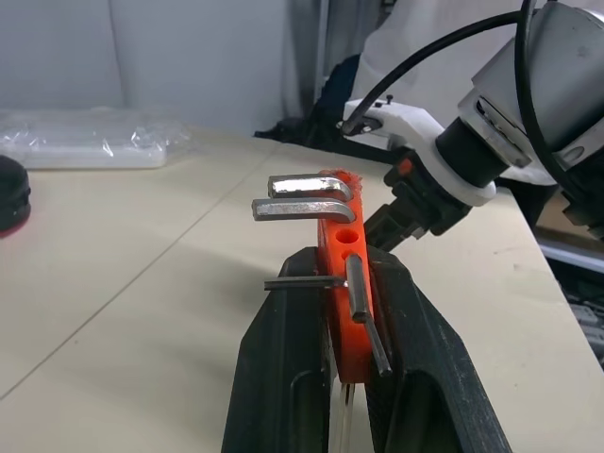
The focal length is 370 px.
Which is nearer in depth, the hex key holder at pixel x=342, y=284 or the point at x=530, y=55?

The hex key holder at pixel x=342, y=284

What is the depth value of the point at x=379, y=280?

7.4 cm

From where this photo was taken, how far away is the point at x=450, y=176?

21.9 cm

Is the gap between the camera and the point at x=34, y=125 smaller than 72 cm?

Yes

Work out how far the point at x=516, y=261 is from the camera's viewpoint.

42.6 cm

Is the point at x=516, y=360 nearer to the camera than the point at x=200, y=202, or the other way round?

The point at x=516, y=360

